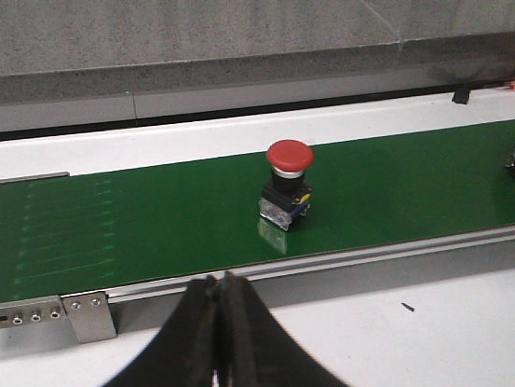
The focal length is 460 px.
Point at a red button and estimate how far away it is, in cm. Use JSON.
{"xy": [292, 156], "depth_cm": 38.8}
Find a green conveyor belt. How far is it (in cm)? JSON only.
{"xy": [62, 235], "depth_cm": 41.6}
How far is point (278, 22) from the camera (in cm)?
67.4
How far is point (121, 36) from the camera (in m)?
0.630
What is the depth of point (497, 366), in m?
0.403
